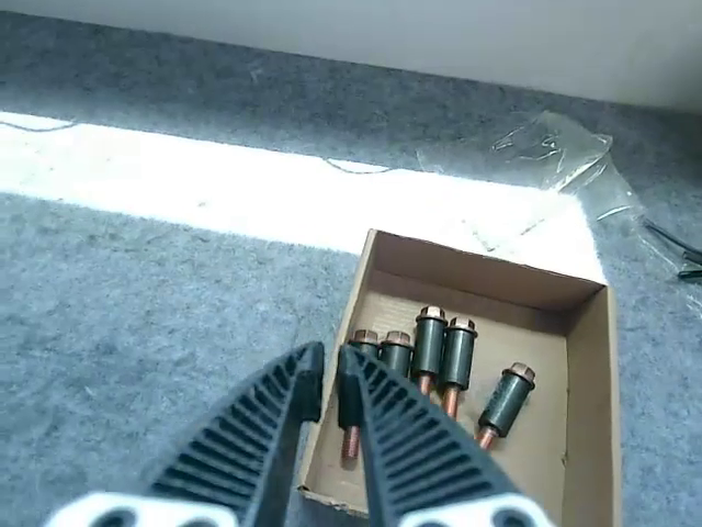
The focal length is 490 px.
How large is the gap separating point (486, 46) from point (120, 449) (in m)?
0.403

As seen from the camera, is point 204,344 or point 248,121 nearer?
point 204,344

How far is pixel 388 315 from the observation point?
1.076ft

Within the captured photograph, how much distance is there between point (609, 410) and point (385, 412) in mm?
207

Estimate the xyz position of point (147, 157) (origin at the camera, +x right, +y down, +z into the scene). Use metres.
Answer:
(-0.165, -0.081, 0.377)

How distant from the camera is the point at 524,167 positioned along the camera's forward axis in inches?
15.62

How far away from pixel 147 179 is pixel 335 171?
0.457 feet

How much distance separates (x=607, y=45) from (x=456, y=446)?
1.395 ft

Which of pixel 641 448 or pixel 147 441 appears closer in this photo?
pixel 147 441

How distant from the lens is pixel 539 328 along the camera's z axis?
33.3 cm

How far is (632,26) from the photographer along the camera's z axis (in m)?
0.392

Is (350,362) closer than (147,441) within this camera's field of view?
Yes

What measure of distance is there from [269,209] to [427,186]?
12.4 cm

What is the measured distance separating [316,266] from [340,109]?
15.4 centimetres

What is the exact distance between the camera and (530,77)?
17.55 inches

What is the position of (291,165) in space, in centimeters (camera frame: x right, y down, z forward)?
(-5.7, -7.7, 38.6)

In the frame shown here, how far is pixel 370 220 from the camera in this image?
1.204 ft

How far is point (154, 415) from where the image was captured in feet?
0.936

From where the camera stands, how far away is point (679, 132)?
44.5cm

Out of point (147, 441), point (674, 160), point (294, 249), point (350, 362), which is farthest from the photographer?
point (674, 160)

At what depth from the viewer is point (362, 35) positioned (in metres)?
0.428

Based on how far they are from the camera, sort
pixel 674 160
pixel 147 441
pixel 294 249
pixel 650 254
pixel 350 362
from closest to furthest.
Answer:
pixel 350 362, pixel 147 441, pixel 294 249, pixel 650 254, pixel 674 160

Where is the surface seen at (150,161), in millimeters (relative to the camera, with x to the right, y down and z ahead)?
(-161, -77, 375)
